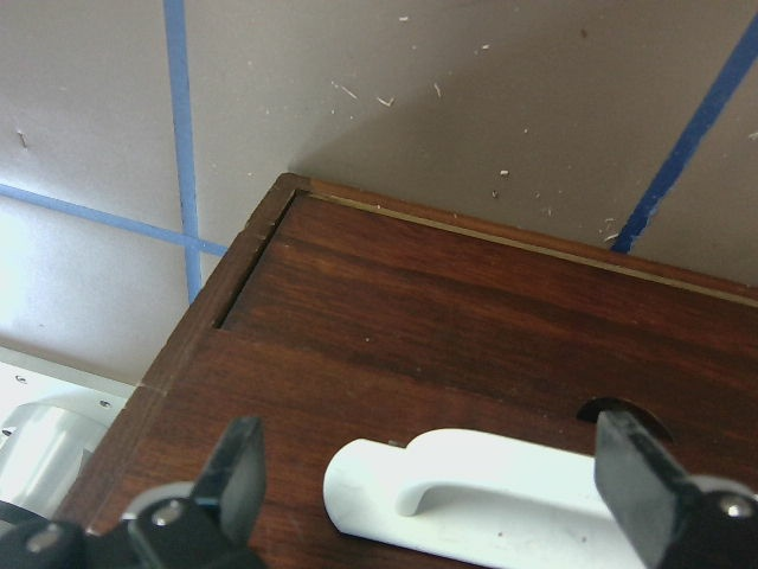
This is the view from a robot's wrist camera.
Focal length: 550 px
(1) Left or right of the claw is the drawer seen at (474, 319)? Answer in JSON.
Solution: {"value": "right"}
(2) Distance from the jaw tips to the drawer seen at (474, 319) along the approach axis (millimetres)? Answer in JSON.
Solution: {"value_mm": 85}
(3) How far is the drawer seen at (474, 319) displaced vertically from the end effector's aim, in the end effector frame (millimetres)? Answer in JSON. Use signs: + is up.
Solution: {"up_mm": 6}
